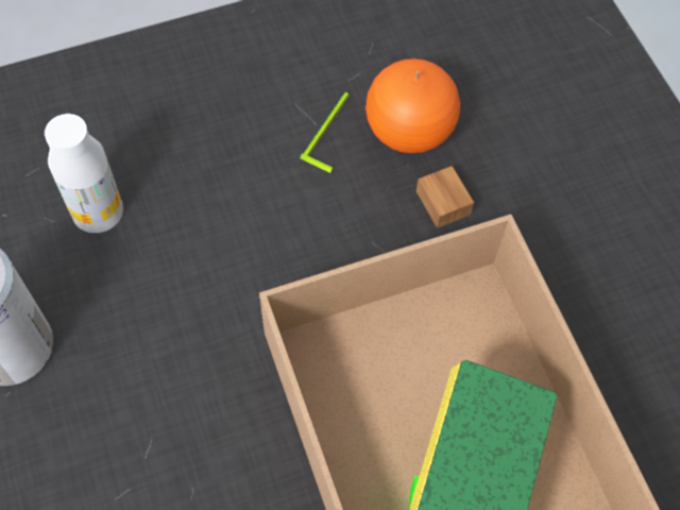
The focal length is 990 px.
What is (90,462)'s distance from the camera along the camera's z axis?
0.73m

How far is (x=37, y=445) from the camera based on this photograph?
2.421 ft

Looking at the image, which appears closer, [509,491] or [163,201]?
[509,491]

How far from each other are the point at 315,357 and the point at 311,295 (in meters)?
0.06

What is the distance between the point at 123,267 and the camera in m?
0.81

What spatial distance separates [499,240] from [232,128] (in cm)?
26.1

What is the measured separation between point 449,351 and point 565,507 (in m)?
0.14

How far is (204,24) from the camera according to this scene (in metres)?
0.93

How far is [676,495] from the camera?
72.8 cm

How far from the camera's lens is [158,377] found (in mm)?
764

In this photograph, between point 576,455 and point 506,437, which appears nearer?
point 506,437

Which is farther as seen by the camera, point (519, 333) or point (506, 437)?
point (519, 333)

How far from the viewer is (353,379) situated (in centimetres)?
76.3

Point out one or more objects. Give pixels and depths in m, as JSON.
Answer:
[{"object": "block", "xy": [444, 197], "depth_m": 0.820}, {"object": "bottle", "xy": [83, 174], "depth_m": 0.748}, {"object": "hex key", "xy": [320, 135], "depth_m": 0.866}]

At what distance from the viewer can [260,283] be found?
80.3cm

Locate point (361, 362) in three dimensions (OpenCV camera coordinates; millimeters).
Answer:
(17, 84, 769)

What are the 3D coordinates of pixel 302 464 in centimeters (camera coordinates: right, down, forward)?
(-2.8, 15.6, 73.4)

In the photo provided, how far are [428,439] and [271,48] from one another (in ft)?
1.29
